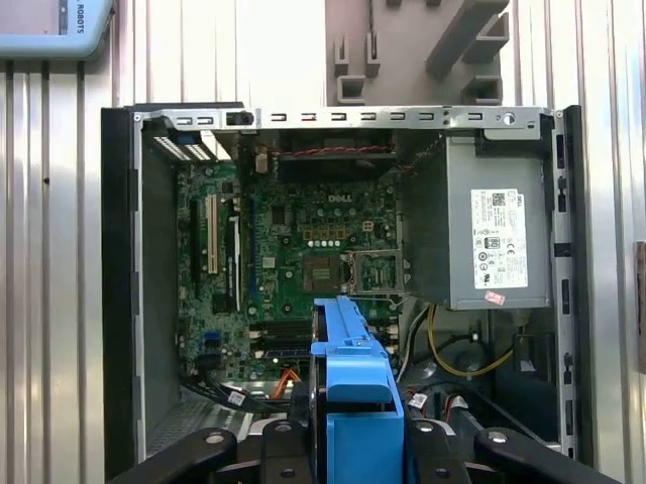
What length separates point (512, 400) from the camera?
398mm

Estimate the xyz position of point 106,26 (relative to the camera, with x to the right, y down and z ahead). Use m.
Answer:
(-0.243, -0.251, 0.447)

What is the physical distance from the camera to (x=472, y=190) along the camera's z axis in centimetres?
31.4

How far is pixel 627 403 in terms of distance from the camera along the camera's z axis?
0.474m

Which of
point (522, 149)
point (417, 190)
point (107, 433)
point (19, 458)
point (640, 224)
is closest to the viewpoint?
point (107, 433)

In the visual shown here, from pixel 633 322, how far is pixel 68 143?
0.703 metres

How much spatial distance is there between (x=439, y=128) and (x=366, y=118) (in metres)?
0.056

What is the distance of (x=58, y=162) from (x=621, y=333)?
27.39 inches

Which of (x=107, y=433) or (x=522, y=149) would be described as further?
(x=522, y=149)

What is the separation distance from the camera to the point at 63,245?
1.495 ft

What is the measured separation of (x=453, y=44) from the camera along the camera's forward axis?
40.8cm

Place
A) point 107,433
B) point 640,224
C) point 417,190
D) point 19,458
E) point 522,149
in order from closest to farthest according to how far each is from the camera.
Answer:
point 107,433, point 522,149, point 417,190, point 19,458, point 640,224

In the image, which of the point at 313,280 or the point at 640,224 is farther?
the point at 640,224

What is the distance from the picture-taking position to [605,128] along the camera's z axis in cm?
48.1

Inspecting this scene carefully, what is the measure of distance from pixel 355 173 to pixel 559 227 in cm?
17.3

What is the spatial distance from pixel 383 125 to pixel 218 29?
0.293 metres

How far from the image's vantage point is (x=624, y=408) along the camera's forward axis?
1.553 ft

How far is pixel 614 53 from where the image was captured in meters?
0.484

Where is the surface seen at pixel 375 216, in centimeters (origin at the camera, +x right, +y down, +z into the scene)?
(6.1, -3.6, 45.2)

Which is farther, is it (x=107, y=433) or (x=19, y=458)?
(x=19, y=458)

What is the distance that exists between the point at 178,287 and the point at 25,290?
0.180m

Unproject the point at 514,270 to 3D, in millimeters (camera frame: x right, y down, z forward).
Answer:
(151, 18, 312)

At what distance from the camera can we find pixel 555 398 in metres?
0.313
